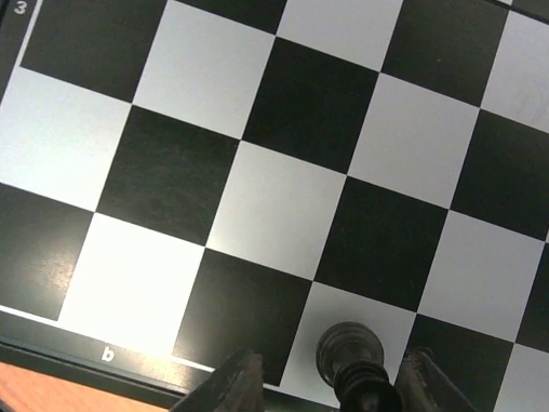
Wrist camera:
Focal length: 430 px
* **approach-axis distance from fingertips to the board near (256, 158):** 4.4 centimeters
* **Gripper-view vertical move to the board:** up
* **L/R offset from the gripper to the board:** left by 2.3 centimeters
